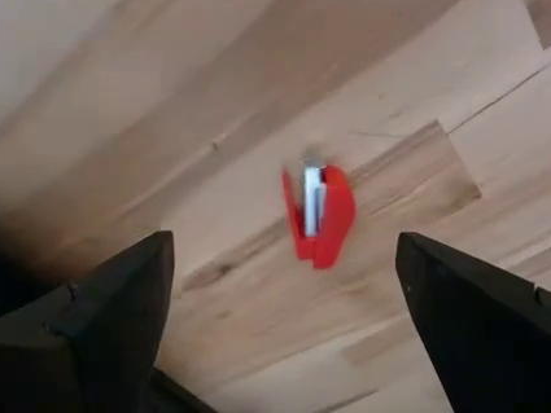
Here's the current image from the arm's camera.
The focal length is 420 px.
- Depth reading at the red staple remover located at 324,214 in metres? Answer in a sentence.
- The red staple remover located at 324,214 sits about 0.170 meters away.
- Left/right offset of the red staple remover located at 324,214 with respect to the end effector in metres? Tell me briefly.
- 0.021 meters right, approximately.
